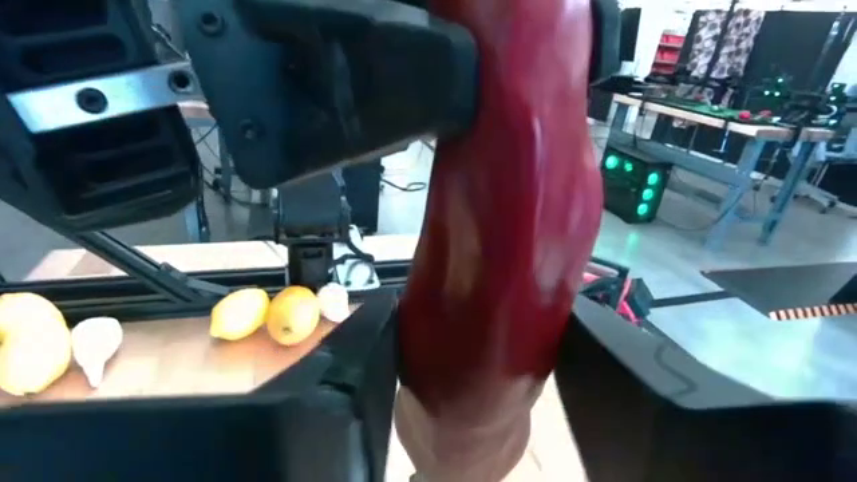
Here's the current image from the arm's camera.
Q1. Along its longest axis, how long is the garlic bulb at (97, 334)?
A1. roughly 6.5 cm

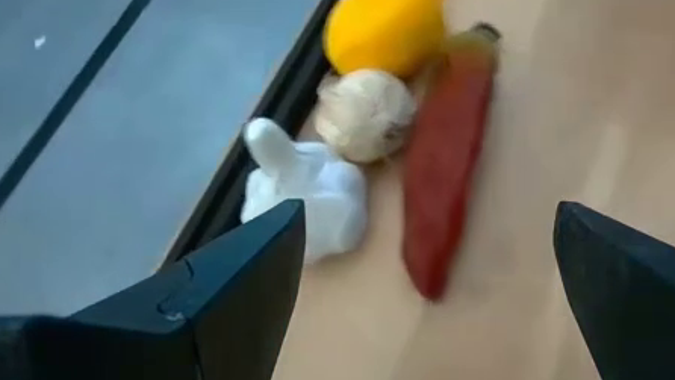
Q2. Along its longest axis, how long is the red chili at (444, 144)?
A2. roughly 12.2 cm

